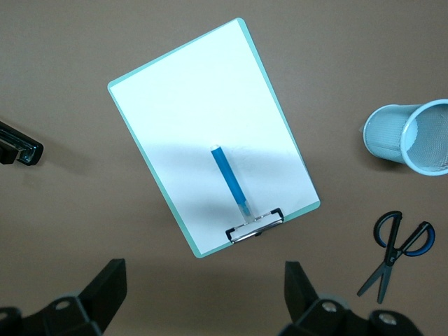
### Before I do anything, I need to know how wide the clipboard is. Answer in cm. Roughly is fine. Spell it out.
Twenty-two centimetres

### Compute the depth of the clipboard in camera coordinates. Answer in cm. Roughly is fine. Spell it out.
Forty centimetres

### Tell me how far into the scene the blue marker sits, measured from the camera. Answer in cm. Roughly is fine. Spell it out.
Forty centimetres

